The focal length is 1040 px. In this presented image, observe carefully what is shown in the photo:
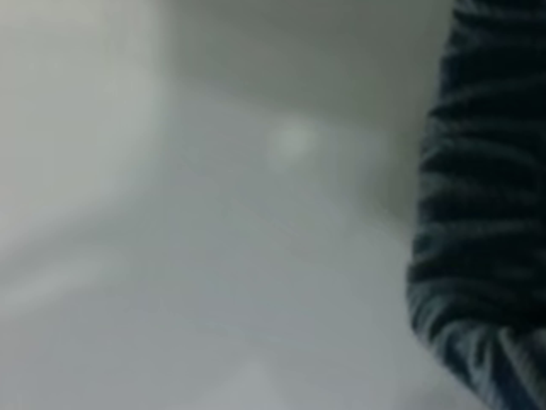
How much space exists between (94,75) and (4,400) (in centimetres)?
5.2

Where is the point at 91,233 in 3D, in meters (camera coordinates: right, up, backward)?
(-0.027, -0.004, -0.159)

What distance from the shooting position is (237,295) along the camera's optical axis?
164mm

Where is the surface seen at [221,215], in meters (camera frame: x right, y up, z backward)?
(-0.008, -0.002, -0.161)

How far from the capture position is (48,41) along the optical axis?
0.499ft

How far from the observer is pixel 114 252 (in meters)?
0.160

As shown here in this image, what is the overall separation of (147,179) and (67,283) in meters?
0.020

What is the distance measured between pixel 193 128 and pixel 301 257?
27mm

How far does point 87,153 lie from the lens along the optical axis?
0.156m

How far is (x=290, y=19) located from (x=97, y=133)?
33mm

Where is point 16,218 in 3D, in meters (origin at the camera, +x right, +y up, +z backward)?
(-0.038, -0.002, -0.157)

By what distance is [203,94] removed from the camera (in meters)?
0.156

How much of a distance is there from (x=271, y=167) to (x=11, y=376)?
0.167ft

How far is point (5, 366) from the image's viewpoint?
16.3cm

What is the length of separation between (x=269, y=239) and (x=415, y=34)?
39 mm

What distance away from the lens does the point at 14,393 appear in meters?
0.164

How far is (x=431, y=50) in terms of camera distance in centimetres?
15.8

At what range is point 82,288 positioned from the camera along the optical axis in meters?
0.161
